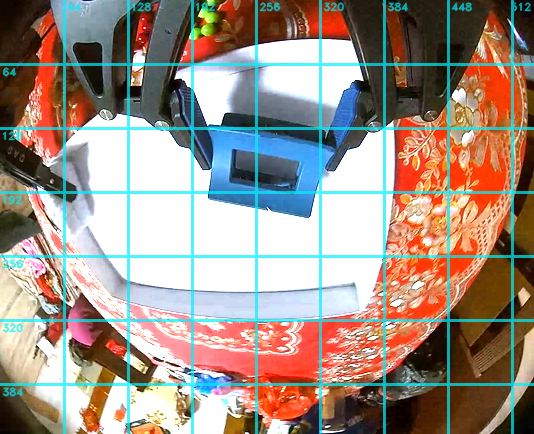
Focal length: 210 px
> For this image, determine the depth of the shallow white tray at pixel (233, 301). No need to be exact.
8 inches
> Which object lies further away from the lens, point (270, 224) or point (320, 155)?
Point (270, 224)
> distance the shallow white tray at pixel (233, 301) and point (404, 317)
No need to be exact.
10 inches
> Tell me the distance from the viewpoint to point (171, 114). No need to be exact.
3 inches
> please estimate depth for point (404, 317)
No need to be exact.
9 inches
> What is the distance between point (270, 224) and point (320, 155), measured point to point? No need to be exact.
3 inches
